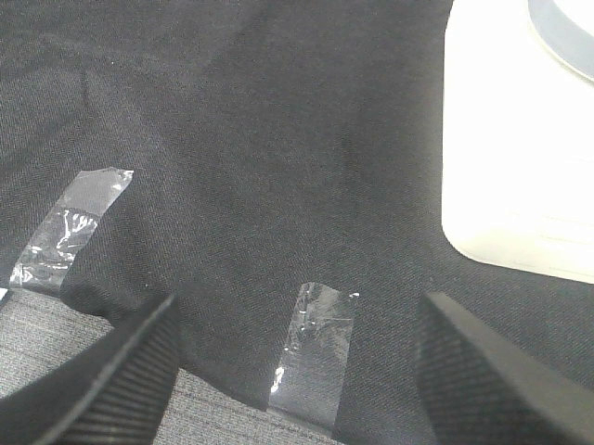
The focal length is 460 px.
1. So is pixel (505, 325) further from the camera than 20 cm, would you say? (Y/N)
Y
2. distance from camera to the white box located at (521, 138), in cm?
25.6 cm
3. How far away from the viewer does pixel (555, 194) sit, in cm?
27.4 cm
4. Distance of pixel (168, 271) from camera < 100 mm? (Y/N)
N
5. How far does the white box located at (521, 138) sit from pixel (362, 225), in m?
0.151 m
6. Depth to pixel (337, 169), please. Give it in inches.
16.1 in
